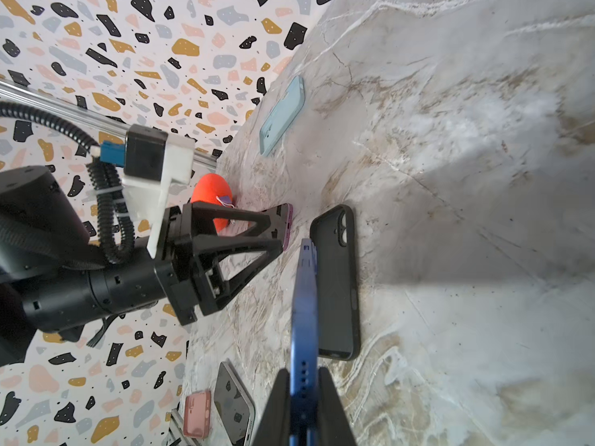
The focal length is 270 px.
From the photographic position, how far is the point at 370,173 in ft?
0.95

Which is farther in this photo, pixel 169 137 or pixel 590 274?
pixel 169 137

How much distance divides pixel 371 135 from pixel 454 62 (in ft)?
0.31

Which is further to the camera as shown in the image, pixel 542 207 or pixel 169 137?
pixel 169 137

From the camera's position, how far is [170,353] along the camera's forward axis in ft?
2.59

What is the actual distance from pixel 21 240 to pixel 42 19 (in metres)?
0.65

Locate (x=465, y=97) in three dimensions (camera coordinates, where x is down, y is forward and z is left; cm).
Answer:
(-9.4, 21.5, -13.5)

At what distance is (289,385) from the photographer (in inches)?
3.20

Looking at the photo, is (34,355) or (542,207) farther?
(34,355)

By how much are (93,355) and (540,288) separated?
90.5 cm

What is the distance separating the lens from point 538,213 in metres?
0.16

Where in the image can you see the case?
(336, 281)

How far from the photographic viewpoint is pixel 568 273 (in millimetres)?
142

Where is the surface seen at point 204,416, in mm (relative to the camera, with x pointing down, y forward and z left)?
(359, 534, 184)

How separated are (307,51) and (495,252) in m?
0.47

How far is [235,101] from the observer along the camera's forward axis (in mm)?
735

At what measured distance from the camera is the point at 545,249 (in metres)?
0.15

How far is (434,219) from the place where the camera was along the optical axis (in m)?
0.21
